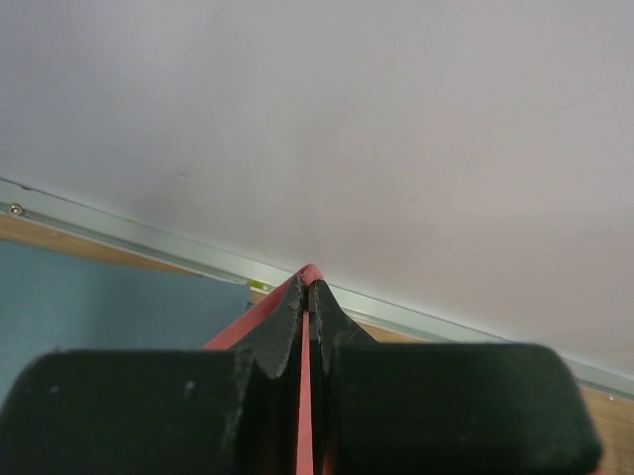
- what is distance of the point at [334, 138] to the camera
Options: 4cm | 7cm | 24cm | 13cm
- 24cm
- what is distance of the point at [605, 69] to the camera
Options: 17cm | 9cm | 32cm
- 17cm
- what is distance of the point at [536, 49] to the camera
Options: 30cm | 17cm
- 17cm
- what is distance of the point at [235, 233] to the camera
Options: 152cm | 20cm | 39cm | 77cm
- 39cm
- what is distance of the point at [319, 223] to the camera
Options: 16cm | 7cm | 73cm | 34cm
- 34cm
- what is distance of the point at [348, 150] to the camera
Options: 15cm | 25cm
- 25cm
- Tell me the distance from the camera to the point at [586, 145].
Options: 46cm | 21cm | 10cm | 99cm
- 21cm
